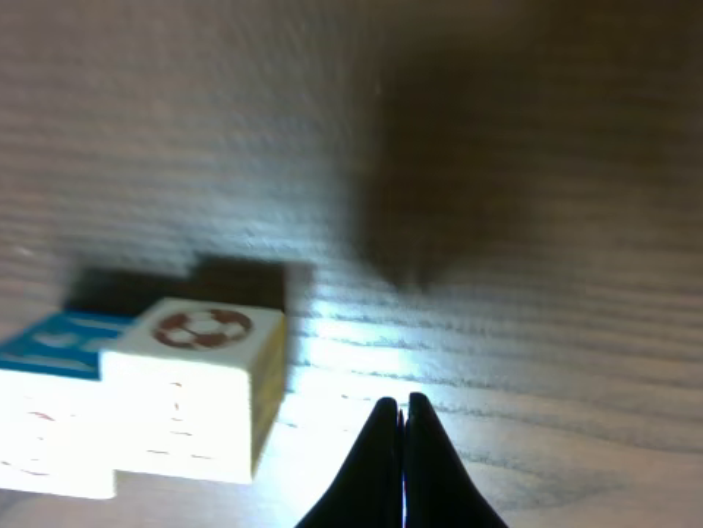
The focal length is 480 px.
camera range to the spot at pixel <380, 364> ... 0.127 m
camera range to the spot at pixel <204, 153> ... 0.116 m
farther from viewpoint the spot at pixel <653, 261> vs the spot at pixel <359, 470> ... the spot at pixel <653, 261>
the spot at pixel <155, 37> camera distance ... 0.110 m
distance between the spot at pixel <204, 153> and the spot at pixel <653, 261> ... 0.113 m
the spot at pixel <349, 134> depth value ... 0.111 m
